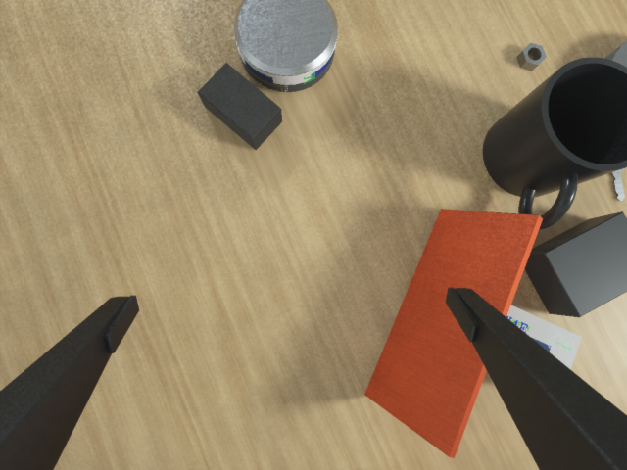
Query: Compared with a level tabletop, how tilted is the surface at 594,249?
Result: About 0°.
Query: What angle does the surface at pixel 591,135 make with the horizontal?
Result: About 89°.
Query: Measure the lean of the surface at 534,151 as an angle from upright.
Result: About 1°.
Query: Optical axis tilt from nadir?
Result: About 8°.
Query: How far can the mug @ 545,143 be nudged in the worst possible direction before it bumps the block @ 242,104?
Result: About 17.9 centimetres.
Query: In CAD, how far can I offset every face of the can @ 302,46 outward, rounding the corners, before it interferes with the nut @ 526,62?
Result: About 16.9 centimetres.
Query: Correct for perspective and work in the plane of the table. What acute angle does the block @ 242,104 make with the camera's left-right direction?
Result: About 41°.
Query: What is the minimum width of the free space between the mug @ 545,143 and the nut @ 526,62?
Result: About 4.1 centimetres.
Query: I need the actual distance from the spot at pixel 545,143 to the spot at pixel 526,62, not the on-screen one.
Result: About 12.8 centimetres.
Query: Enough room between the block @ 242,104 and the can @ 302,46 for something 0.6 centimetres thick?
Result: Yes.
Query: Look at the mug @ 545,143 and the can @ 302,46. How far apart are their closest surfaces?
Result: About 15.1 centimetres.
